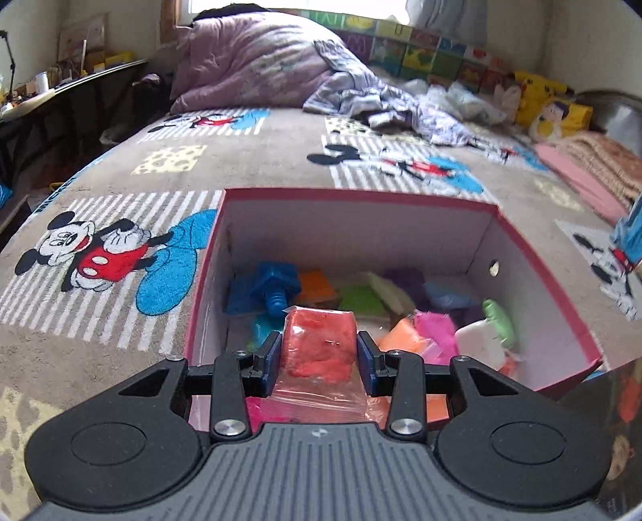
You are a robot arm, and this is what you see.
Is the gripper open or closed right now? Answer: The gripper is partly closed, with its jaws on either side of a clear packet.
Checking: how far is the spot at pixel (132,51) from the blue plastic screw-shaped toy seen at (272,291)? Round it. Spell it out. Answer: One hundred seventy-eight centimetres
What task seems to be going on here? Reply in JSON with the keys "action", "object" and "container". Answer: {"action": "moving an item into or out of a box", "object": "clear packet with red contents", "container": "open box with pink edges"}
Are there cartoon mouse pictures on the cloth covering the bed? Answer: Yes, the cloth has cartoon mouse pictures on it.
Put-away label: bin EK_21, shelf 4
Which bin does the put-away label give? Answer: Bin EK_21
